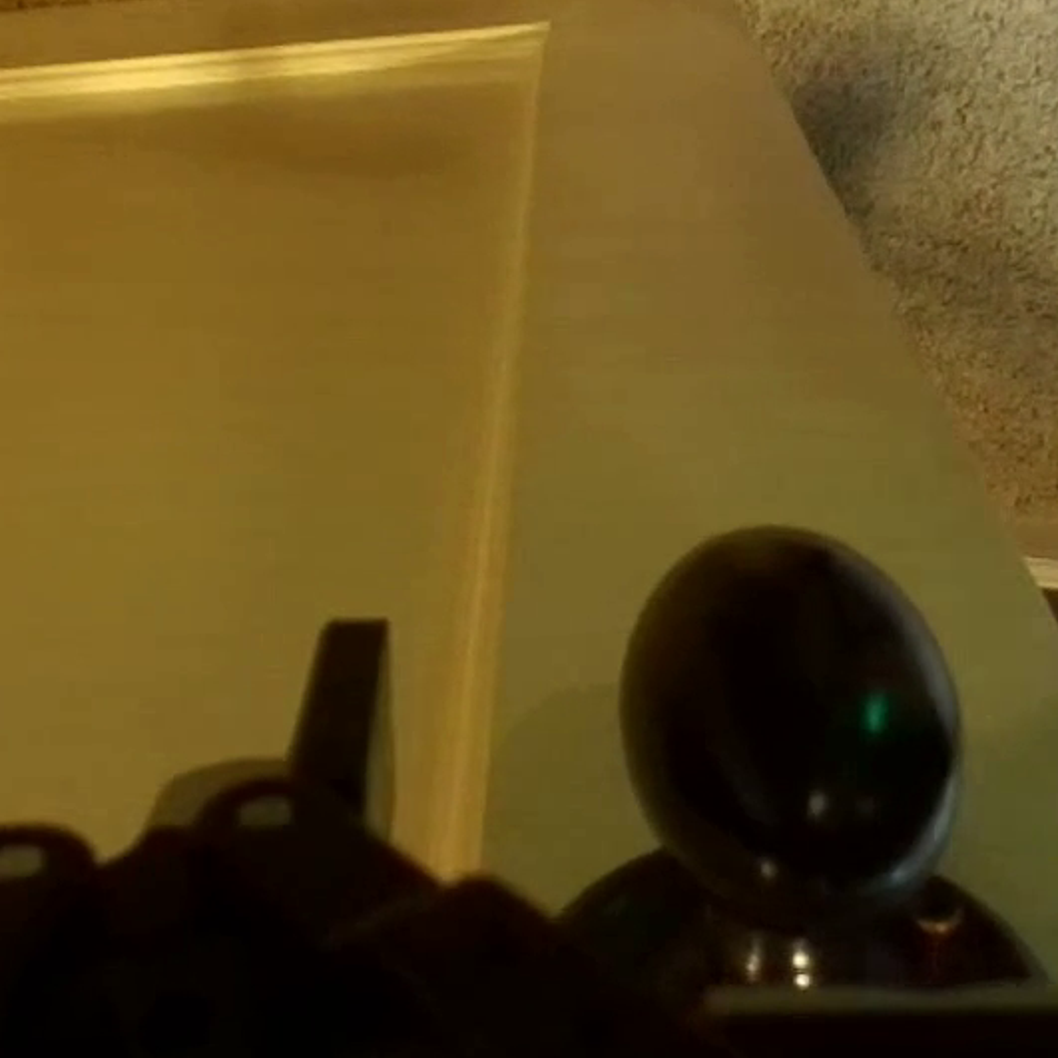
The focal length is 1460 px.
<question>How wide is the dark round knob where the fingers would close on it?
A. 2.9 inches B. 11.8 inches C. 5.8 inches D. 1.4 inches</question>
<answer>D. 1.4 inches</answer>
